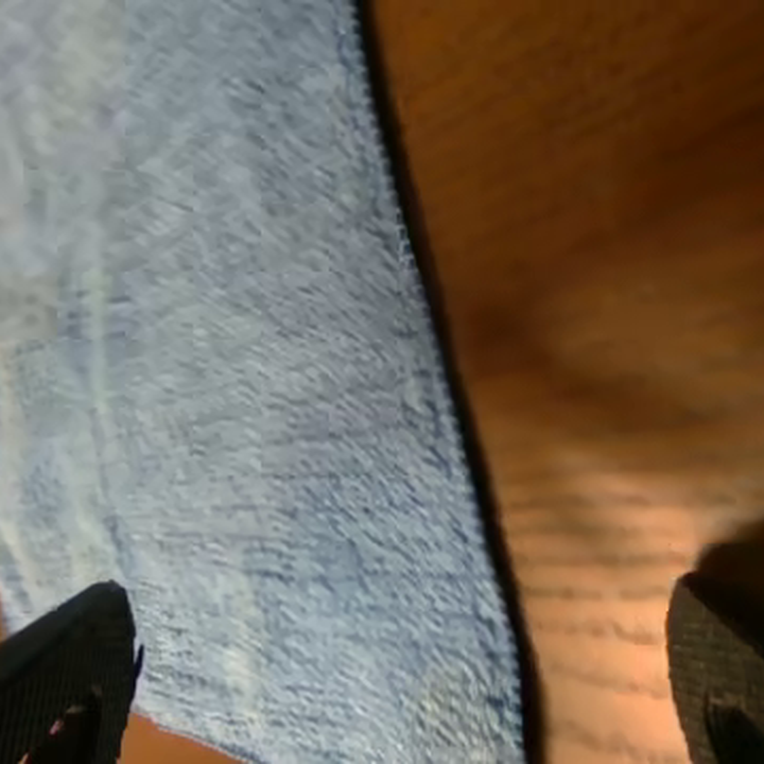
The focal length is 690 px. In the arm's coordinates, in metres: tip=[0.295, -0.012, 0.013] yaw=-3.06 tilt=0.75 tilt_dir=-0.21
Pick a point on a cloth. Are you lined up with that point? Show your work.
Cloth: pixel (168, 279)
Where the gripper would land if lowered straight down: (496, 563)
Gap right in the picture: about -0.096 m
Gap up in the picture: about 0.040 m
Picture right, in the arm's axes = (cos(yaw), sin(yaw)) = (cos(-3.06), sin(-3.06)) = (-0.997, -0.082)
Picture up, in the arm's axes = (-sin(yaw), cos(yaw)) = (0.082, -0.997)
Move = gap right * picture right + gap up * picture up = -0.096 * (-0.997, -0.082) + 0.040 * (0.082, -0.997) = (0.099, -0.032) m
New position = tip + move = (0.295, -0.012) + (0.099, -0.032) = (0.394, -0.044) m
Length of the move = sqrt(0.099^2 + (-0.032)^2) = 0.104 m
Lined up (within 0.02 m)? 0.104 >= 0.02, so no
